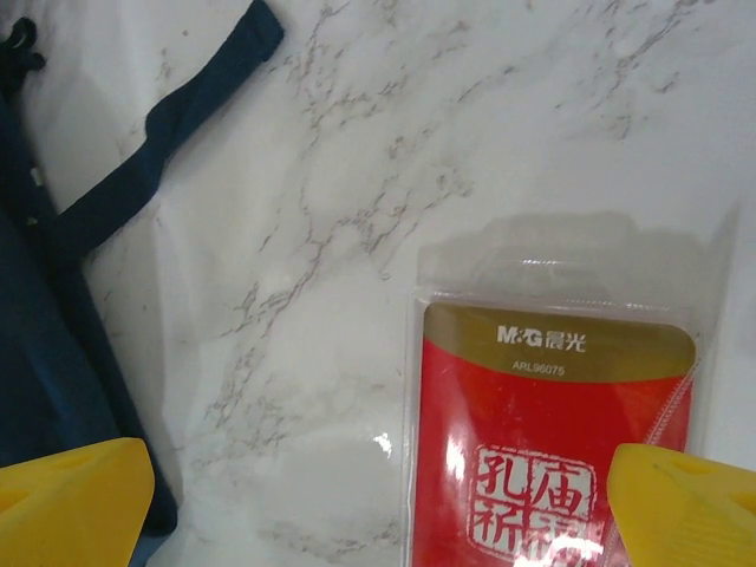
<question>What displacement of the navy fabric seen at (64, 395), in camera-frame left/right, up/down and forward/back, would make it coincide with the dark strap seen at (126, 189)?</question>
<answer>right by 1.6 centimeters; up by 9.6 centimeters; forward by 2.3 centimeters</answer>
<question>With the gripper camera fixed, should the red packet seen at (532, 396) be shifted right or left to centre it horizontally?</question>
<answer>left</answer>
<question>Toward the dark strap seen at (126, 189), does the red packet seen at (532, 396) need to move up or down in the image?</question>
<answer>up</answer>
<question>Camera-relative depth: does the dark strap seen at (126, 189) move closer or farther to get to the red packet seen at (532, 396)?</question>
<answer>closer</answer>
